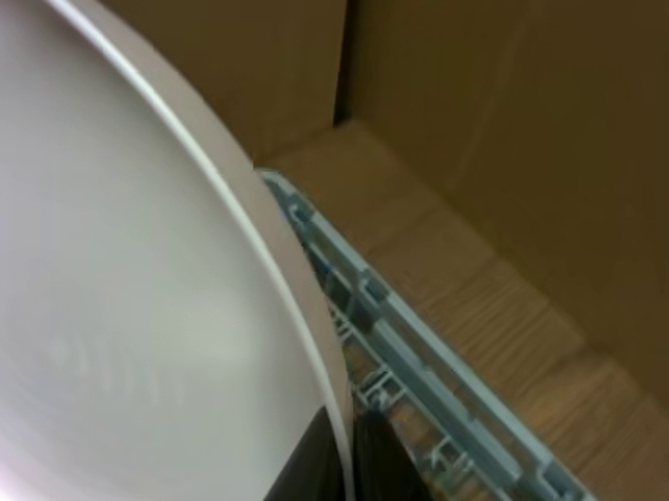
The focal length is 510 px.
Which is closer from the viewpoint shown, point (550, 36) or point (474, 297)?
point (550, 36)

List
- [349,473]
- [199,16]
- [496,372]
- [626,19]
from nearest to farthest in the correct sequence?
1. [349,473]
2. [626,19]
3. [199,16]
4. [496,372]

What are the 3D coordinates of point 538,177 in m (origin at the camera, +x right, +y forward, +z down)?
(0.184, 0.451, -0.066)

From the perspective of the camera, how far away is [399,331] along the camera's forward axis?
0.402m

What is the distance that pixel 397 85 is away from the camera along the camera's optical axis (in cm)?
53.8

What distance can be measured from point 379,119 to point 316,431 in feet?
1.801

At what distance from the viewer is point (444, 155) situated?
1.761 ft

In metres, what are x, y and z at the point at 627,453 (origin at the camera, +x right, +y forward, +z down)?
(0.261, 0.439, 0.181)

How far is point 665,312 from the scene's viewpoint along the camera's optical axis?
412mm

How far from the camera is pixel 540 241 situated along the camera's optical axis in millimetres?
486

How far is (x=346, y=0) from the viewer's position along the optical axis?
20.02 inches

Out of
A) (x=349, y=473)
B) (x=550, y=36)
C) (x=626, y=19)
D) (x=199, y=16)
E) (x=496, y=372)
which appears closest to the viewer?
(x=349, y=473)

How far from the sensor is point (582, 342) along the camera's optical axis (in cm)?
49.5

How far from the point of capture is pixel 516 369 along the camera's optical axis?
475mm

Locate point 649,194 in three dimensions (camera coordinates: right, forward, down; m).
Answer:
(0.237, 0.372, -0.042)

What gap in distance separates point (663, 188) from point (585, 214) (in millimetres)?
74

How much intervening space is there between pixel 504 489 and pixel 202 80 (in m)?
0.430

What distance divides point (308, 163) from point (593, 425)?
0.397 metres

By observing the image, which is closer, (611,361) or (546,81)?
(546,81)

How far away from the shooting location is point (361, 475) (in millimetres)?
68

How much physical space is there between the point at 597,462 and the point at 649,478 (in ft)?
0.149

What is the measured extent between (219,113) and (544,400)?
1.358ft

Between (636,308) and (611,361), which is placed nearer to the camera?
(636,308)
